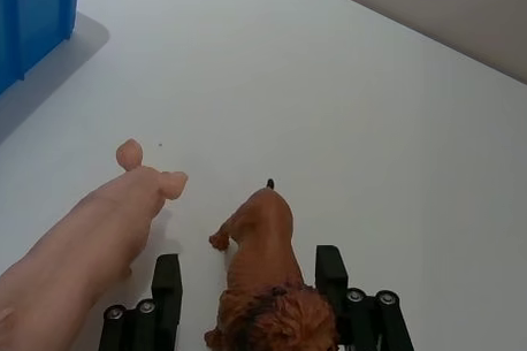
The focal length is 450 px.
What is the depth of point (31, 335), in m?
0.132
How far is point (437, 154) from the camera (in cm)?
30.9
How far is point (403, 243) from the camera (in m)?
0.250
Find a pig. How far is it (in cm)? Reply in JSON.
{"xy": [32, 313], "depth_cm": 13.4}
